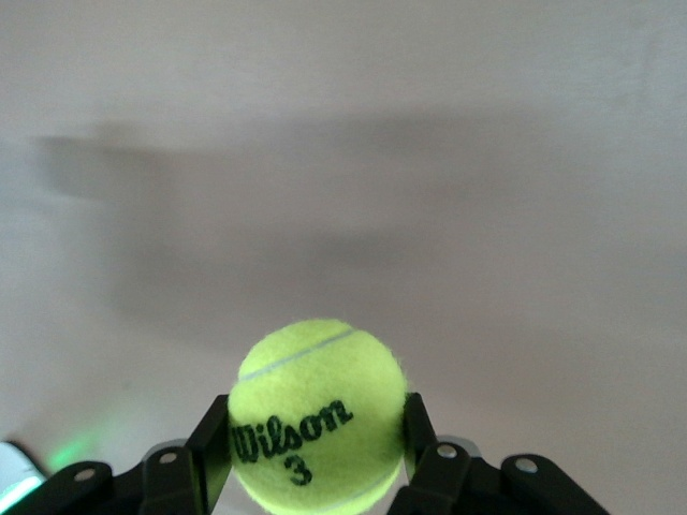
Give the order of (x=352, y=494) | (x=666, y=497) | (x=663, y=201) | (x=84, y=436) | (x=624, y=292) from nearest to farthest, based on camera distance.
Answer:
(x=352, y=494) < (x=663, y=201) < (x=624, y=292) < (x=666, y=497) < (x=84, y=436)

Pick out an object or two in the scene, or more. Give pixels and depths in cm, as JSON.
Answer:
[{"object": "ball", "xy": [319, 416], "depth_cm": 12.6}]

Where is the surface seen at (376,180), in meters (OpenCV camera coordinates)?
(0.027, -0.070, 0.371)

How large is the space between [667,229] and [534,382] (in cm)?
17.0

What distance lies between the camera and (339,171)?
14.98 inches

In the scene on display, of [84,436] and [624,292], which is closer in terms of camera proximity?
[624,292]

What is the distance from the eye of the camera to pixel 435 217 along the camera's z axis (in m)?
0.362

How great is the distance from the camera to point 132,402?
626 millimetres

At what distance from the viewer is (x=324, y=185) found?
391mm

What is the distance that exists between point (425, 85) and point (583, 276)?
0.652 feet

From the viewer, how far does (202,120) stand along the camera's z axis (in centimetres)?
41.3

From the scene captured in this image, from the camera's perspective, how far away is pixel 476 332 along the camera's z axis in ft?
1.267

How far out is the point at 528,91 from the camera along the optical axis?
0.989ft

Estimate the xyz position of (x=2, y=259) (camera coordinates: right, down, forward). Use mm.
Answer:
(-506, 0, 606)

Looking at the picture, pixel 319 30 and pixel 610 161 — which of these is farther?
pixel 319 30

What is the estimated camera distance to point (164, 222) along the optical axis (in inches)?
18.85

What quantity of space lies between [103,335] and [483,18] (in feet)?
1.987

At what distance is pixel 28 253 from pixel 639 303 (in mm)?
731
